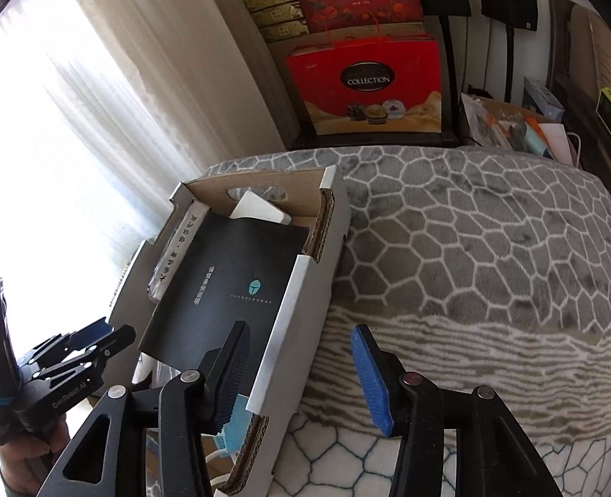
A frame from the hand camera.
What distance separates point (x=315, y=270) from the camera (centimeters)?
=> 15.3 centimetres
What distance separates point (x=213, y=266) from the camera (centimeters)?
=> 20.2 centimetres
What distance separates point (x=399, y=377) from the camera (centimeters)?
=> 7.4 centimetres
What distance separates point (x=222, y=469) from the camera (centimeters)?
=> 13.7 centimetres
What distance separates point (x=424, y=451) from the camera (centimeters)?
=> 4.2 centimetres
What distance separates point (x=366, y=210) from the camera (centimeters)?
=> 23.4 centimetres
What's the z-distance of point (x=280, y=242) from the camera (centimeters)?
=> 20.5 centimetres
